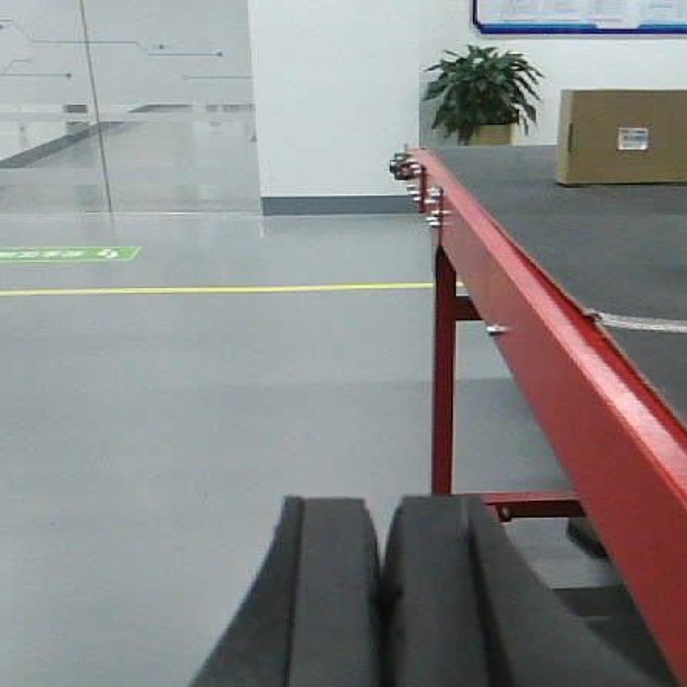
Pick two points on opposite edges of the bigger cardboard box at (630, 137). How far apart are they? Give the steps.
True size ≈ 15.2 cm
Edges: (630, 90), (630, 182)
Size in pixels = 182 - 90 = 92 px
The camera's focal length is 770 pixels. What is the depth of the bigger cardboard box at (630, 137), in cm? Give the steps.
Depth = focal length · true size / size in pixels = 770 · 15.2 / 92 = 127.2 cm
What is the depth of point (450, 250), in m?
1.232
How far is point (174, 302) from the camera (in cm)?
306.9
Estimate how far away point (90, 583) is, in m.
1.541
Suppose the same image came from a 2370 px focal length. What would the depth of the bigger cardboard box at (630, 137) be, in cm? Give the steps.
Depth = focal length · true size / size in pixels = 2370 · 15.2 / 92 = 391.6 cm
